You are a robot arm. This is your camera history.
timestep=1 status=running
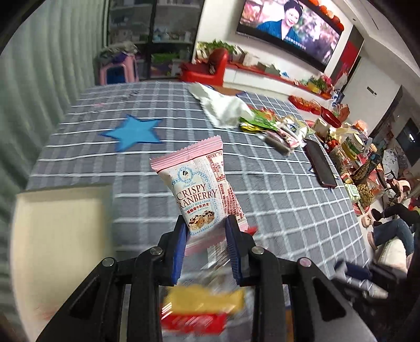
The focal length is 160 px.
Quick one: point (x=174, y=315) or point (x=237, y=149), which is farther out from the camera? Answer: Point (x=237, y=149).
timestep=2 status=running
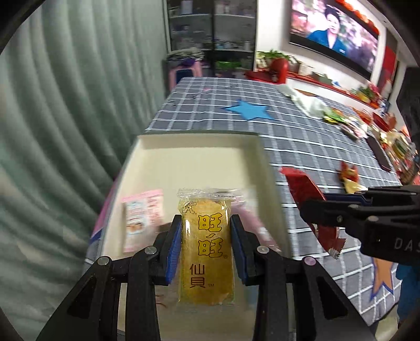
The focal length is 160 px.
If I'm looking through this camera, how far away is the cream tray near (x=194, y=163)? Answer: I'd estimate 25.2 cm.
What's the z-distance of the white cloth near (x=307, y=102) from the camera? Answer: 38.7 cm or so.
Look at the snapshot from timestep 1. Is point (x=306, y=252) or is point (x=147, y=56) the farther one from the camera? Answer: Point (x=147, y=56) is deeper.
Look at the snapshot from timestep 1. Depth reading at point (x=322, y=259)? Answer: The depth is 20.9 cm.
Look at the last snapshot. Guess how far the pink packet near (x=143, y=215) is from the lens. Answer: Depth: 17.5 cm.
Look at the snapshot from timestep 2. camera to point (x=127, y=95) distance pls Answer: It's 67.7 cm away.
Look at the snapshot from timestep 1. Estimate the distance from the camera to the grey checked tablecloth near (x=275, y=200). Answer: Around 26.2 cm.
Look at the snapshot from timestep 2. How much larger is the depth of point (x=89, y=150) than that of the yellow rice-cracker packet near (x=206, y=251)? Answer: 36.3 cm more distance.
